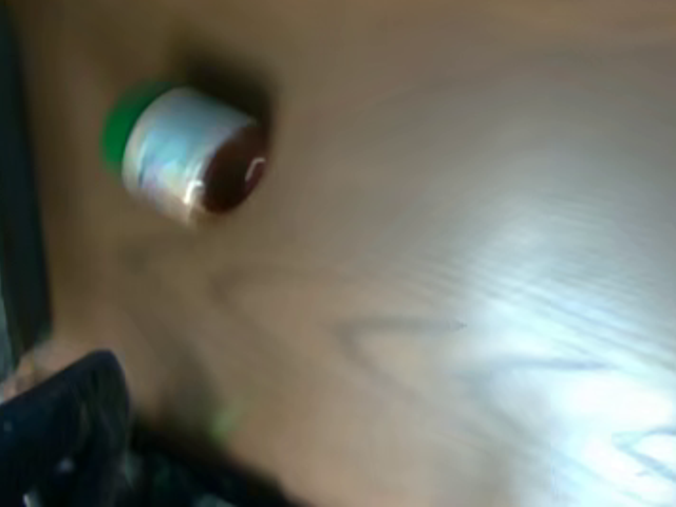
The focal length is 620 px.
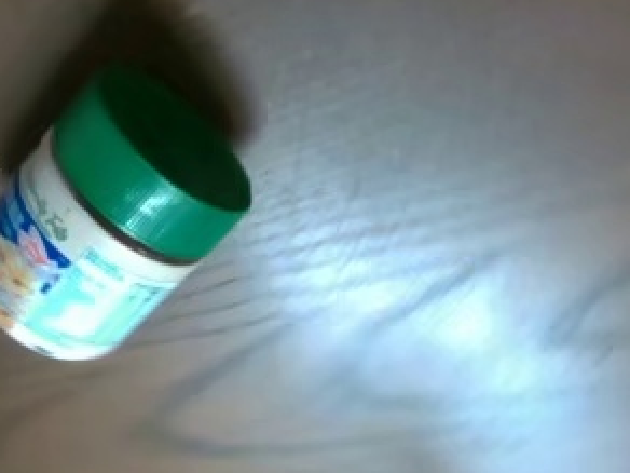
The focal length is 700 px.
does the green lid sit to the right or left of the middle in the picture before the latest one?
Left.

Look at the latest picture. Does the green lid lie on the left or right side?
Left.

